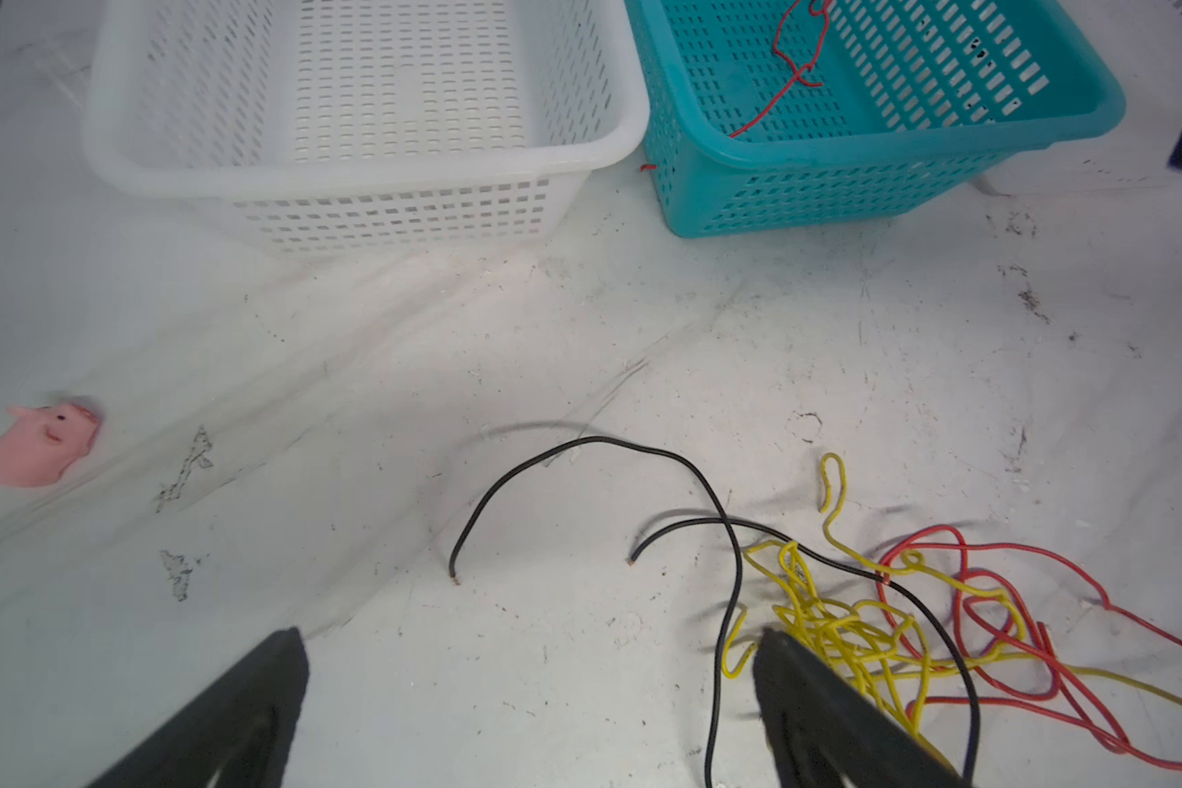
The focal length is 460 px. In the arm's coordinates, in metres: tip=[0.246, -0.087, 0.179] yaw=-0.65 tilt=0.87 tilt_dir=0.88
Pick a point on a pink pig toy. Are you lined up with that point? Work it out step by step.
Pink pig toy: at (47, 441)
Spot straight below the gripper: (513, 632)
Offset right in the picture: about -0.246 m
Offset up in the picture: about 0.087 m
Picture right, in the arm's axes = (cos(yaw), sin(yaw)) = (cos(-0.65), sin(-0.65)) = (0.796, -0.605)
Picture up, in the arm's axes = (-sin(yaw), cos(yaw)) = (0.605, 0.796)
Move = offset right * picture right + offset up * picture up = -0.246 * (0.796, -0.605) + 0.087 * (0.605, 0.796) = (-0.143, 0.218) m
Goal = tip + move = (0.246, -0.087) + (-0.143, 0.218) = (0.103, 0.131) m
Length of the move = sqrt((-0.143)^2 + 0.218^2) = 0.261 m
Lined up (within 0.02 m)? 0.261 >= 0.02, so no
